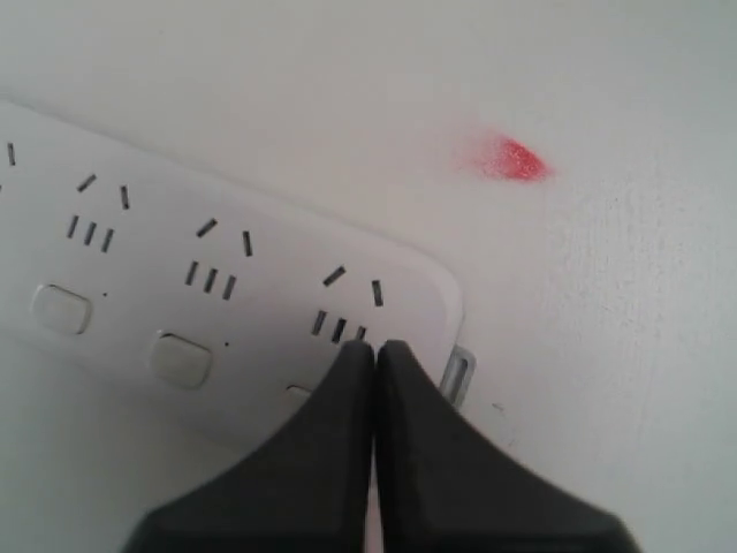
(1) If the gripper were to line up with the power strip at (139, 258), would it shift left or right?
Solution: Left
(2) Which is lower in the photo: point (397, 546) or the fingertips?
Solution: Point (397, 546)
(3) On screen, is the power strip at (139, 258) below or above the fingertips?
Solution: Above
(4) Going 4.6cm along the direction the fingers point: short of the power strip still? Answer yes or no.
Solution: Yes
